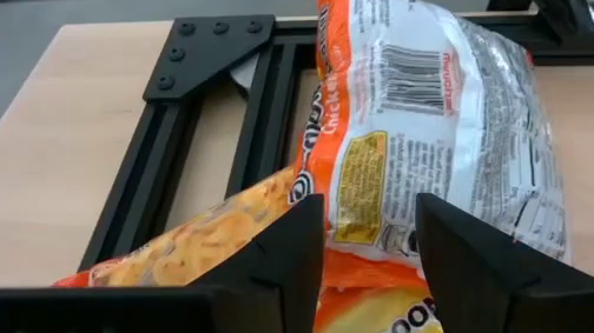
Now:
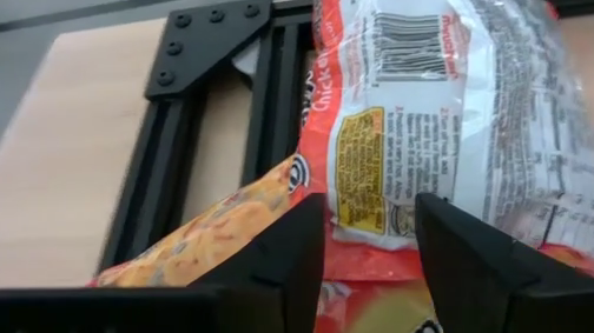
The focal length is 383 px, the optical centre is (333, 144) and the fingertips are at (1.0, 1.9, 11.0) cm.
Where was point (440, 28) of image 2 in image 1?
[440, 65]
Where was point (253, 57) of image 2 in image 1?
[251, 70]
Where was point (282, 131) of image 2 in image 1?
[271, 143]
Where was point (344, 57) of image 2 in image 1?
[352, 82]
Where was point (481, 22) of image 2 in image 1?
[476, 64]
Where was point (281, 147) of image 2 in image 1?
[269, 159]
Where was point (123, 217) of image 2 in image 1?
[111, 215]
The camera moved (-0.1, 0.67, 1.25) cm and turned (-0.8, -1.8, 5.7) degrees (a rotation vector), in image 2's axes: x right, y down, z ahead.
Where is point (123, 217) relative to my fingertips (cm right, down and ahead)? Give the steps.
Match in image 1: (111, 215)
Lens distortion: small
Without the rotation = (111, 215) rotated by (0.8, 1.8, -5.7) degrees = (135, 229)
Parallax in x = 135 - 123 = 12 px
Pixels from centre = 135 - 333 = -198 px
Depth = (focal length × move right - pixels from centre × move ahead) / parallax = (383 × (-0.1) - (-198) × 1.25) / 12 = (-38.3 - (-247.5)) / 12 = 209.2 / 12 = 17.4 cm
Right of the camera = (x - centre x) × depth / focal length = (123 - 333) × 17.4 / 383 = -9.5 cm
Down from the camera = (y - centre y) × depth / focal length = (217 - 144) × 17.4 / 383 = 3.3 cm
From the fingertips = (right, down, depth) - fingertips = (-9.5, 3.3, 17.4) - (1.0, 1.9, 11.0) = (-10.5, 1.4, 6.4) cm
If I closed now, would that point be between the fingertips? no
